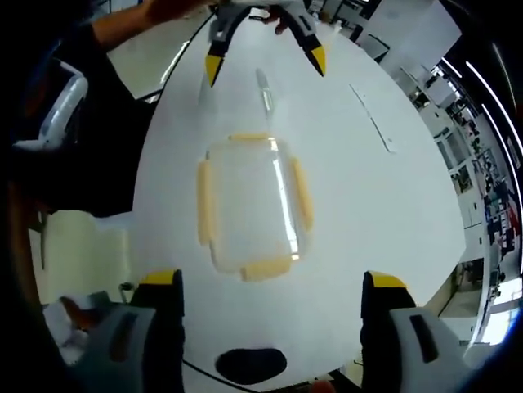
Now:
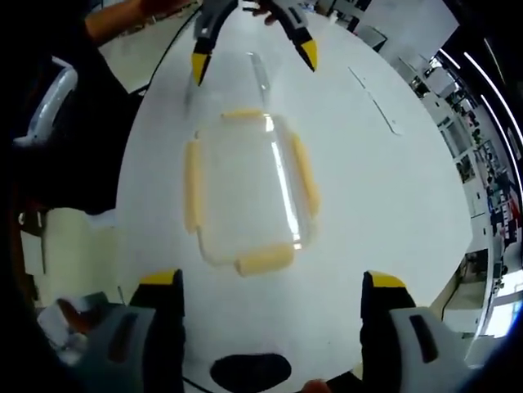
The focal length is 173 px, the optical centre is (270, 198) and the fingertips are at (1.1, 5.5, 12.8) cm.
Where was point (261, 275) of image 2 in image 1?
[261, 281]
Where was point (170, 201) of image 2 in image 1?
[184, 215]
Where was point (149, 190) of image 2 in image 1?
[164, 203]
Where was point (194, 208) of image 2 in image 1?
[207, 223]
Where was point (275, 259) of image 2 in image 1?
[275, 267]
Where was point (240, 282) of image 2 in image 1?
[243, 286]
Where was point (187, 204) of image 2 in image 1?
[200, 219]
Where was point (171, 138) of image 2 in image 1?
[184, 155]
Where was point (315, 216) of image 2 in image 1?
[310, 230]
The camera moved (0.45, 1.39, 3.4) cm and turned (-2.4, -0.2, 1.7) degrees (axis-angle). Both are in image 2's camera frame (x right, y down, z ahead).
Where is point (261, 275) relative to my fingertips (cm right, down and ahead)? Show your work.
In image 1: (261, 281)
Lens distortion: small
Without the rotation = (261, 281) rotated by (2.4, 0.2, -1.7) degrees = (264, 272)
Parallax in x = 264 - 261 = 3 px, too small to triangulate
Depth ~ 18.3 cm
Right of the camera ~ -1.1 cm
Down from the camera ~ 8.7 cm
Offset = (right, down, depth) - fingertips = (-1.1, 8.7, 18.3) - (1.1, 5.5, 12.8) = (-2.2, 3.2, 5.5) cm
Is that point where the fingertips would close? no
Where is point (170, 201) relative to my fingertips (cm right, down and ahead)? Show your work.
In image 1: (184, 215)
Lens distortion: too large to triangulate
Depth ~ 18.8 cm
Right of the camera ~ -12.4 cm
Down from the camera ~ 0.3 cm
Offset = (right, down, depth) - fingertips = (-12.4, 0.3, 18.8) - (1.1, 5.5, 12.8) = (-13.5, -5.2, 6.0) cm
Is that point where the fingertips would close? no
